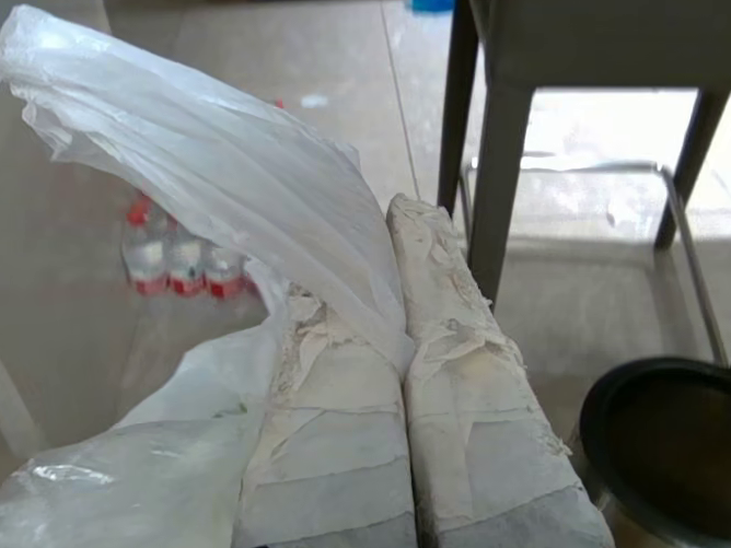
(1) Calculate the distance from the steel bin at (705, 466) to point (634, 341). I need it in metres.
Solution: Approximately 0.408 m.
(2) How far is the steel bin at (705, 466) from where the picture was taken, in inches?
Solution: Approximately 29.6 in.
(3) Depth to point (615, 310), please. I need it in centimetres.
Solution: Approximately 119.4 cm.
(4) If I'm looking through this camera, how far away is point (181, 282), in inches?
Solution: Approximately 43.6 in.
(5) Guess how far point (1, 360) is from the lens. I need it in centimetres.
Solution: Approximately 69.0 cm.
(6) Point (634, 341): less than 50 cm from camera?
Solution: No.
